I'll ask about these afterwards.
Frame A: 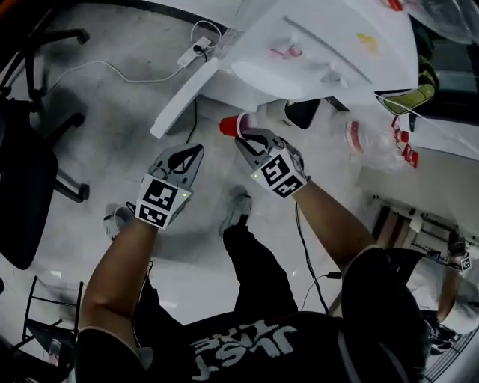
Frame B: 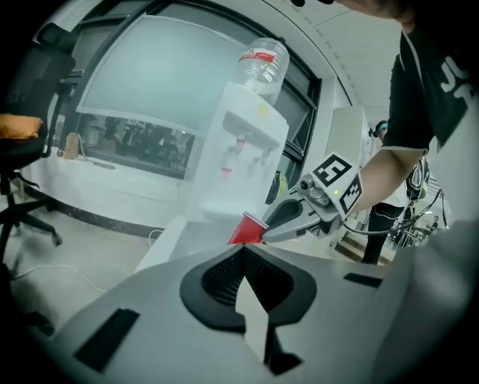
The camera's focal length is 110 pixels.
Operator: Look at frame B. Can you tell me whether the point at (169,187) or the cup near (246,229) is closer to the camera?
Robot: The cup near (246,229).
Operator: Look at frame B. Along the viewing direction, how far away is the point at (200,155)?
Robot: 30.1 cm.
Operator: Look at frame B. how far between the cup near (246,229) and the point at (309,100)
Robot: 186.3 cm.
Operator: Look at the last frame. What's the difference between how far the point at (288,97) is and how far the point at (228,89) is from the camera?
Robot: 92.4 cm.
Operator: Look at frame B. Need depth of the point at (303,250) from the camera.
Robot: 99.9 cm.
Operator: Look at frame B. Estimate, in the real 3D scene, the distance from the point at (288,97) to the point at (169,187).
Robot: 172.4 cm.
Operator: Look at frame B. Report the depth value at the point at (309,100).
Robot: 116.1 cm.
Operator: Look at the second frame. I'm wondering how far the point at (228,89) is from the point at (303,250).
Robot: 136.0 cm.
